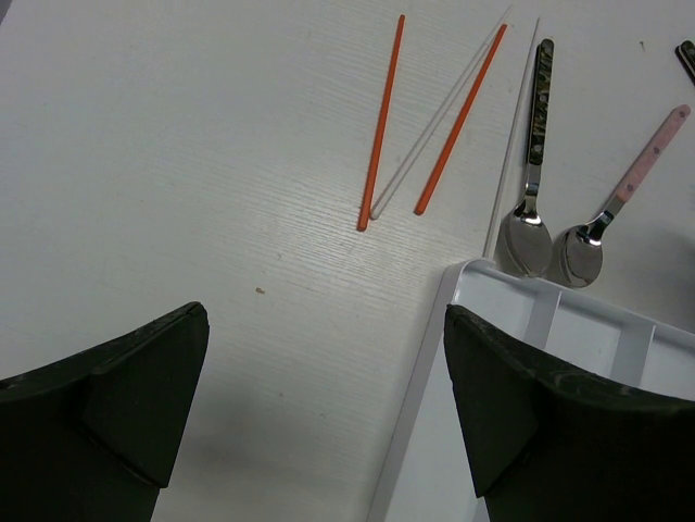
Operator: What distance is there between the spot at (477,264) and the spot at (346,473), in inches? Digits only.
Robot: 7.4
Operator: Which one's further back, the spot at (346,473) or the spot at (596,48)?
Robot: spot at (596,48)
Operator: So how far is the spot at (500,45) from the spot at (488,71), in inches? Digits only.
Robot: 1.1
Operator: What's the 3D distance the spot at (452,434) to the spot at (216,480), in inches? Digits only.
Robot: 7.0
